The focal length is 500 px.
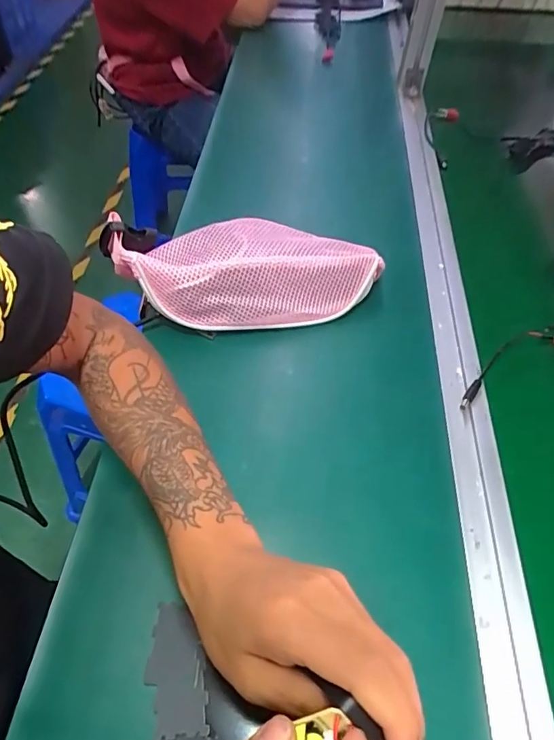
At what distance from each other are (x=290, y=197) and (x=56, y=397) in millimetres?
734

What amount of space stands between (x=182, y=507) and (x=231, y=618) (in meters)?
0.085

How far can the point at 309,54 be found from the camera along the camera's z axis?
1034mm

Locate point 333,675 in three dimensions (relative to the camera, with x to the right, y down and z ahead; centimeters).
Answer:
(2.5, 13.7, 21.7)

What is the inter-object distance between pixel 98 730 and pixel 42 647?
69 millimetres

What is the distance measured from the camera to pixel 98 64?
125.8 centimetres

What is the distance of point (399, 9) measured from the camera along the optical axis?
55.54 inches

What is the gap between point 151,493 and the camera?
0.336 meters

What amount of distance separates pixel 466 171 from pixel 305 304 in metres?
0.636

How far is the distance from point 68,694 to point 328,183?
3.577ft

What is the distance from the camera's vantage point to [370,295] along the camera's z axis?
57.1cm

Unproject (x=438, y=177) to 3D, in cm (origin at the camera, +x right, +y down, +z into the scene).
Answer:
(24.8, -29.6, 81.9)

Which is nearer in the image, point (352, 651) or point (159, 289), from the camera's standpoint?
point (352, 651)

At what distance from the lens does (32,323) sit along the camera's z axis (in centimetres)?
34.1

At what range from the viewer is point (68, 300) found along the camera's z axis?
1.126 ft

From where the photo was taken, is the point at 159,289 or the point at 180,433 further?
the point at 159,289

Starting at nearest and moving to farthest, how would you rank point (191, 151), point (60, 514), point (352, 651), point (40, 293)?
point (352, 651) → point (40, 293) → point (60, 514) → point (191, 151)

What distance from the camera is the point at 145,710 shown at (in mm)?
297

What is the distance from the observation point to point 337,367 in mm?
509

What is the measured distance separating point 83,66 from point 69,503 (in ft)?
3.351

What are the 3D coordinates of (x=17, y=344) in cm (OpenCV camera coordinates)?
(-18.1, -1.8, 33.9)

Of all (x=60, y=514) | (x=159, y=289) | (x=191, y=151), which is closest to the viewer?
(x=159, y=289)

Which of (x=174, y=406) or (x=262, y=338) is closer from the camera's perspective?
(x=174, y=406)
